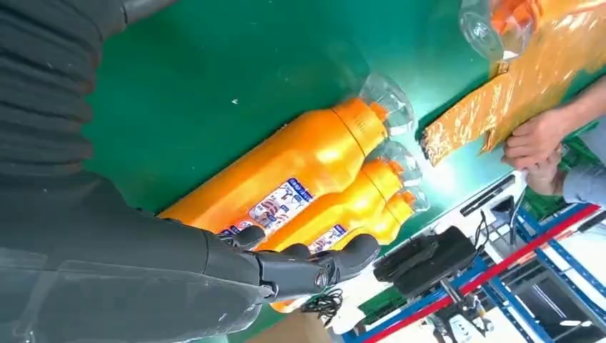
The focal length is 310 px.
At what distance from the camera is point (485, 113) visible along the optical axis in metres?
0.446

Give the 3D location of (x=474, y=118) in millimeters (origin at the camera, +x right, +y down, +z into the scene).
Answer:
(245, -80, 442)

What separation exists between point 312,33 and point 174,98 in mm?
114

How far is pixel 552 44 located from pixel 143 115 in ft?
1.591

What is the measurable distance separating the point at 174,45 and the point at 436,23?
231 mm

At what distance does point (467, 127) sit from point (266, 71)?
34.6 centimetres

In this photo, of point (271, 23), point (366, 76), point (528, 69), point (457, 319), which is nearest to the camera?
point (271, 23)

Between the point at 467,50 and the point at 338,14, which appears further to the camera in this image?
the point at 467,50

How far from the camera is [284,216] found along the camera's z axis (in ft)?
0.941

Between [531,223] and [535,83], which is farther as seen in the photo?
[531,223]

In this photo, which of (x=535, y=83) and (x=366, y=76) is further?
(x=535, y=83)

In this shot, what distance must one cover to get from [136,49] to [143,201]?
5.98 inches

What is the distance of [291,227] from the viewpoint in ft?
1.184

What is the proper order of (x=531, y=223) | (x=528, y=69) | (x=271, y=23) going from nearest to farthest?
(x=271, y=23) → (x=528, y=69) → (x=531, y=223)

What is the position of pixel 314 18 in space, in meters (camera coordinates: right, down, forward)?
(0.008, -0.114, 0.226)

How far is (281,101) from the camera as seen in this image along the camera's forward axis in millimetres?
272

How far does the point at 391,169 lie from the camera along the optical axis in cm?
38.0

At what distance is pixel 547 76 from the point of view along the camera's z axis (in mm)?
460

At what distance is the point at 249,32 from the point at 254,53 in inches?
0.64

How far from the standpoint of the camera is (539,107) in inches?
21.03

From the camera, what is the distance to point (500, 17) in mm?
263

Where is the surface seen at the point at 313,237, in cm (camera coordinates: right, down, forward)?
(1.2, 7.7, 37.2)

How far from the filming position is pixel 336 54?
260mm
